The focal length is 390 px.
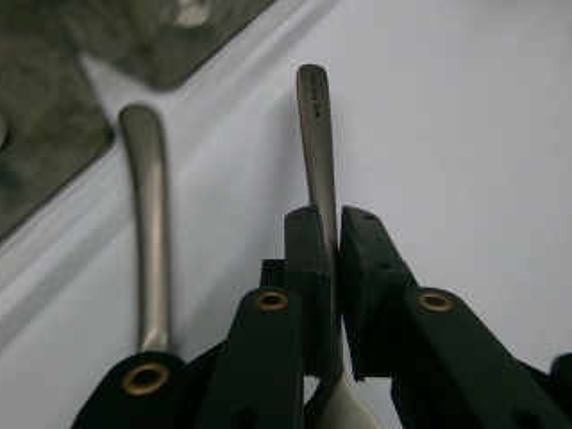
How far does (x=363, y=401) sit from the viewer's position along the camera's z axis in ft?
0.33

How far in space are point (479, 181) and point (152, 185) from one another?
0.14m

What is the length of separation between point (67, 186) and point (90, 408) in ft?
0.42

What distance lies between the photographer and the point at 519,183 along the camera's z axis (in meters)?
0.17

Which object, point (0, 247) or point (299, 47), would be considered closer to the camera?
point (0, 247)

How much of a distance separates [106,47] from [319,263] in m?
0.16

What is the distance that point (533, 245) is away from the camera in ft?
0.50

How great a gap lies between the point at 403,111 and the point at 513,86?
6.5 centimetres

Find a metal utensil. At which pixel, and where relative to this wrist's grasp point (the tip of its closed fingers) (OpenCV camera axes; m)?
(317, 134), offset (-0.001, -0.037, 0.031)

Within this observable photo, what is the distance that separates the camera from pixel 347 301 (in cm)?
9.0

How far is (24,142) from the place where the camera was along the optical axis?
0.13 metres

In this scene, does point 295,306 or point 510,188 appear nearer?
point 295,306

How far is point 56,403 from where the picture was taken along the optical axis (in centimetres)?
12.1

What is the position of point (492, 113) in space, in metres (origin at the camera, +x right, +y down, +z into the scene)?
(0.102, -0.050, 0.188)

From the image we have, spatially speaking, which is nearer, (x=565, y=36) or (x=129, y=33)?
(x=129, y=33)

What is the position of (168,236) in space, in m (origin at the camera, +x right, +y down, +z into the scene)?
(-0.045, 0.009, 0.149)

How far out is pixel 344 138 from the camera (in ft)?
0.58

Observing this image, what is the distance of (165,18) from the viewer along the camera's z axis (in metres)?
0.16
